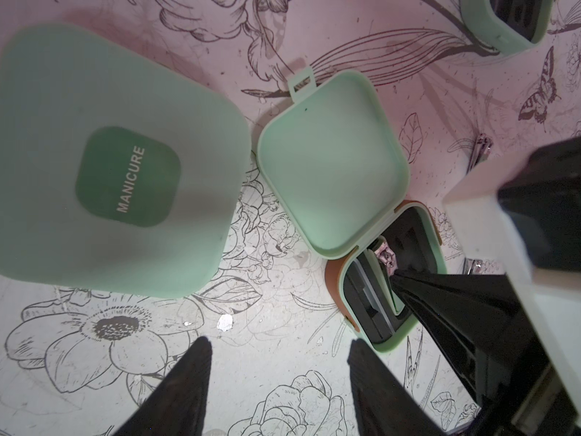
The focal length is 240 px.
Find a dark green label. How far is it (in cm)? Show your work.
Position in the image: (128, 177)
Endpoints: (115, 219), (140, 135)
Span in pixels = sqrt((140 - 115)^2 + (219 - 135)^2) = 88 px
Actual span: about 4.0 cm
Distance from the camera = focal length * actual span / span in pixels = 240 * 4.0 / 88 = 10.9 cm
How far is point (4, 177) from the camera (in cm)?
10.0
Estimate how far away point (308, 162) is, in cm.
18.1
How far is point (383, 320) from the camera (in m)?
0.220
